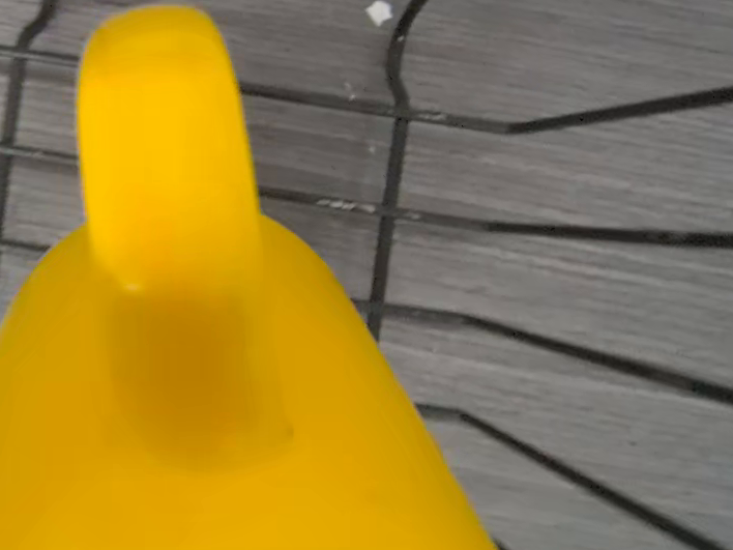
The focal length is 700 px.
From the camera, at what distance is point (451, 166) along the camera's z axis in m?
0.23

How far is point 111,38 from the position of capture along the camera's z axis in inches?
3.29

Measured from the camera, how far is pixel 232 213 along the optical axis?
78 mm

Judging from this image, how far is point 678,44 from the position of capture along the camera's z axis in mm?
243

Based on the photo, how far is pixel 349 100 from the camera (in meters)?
0.21

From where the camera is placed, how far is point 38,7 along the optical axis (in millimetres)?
188

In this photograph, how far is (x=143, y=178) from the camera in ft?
0.25
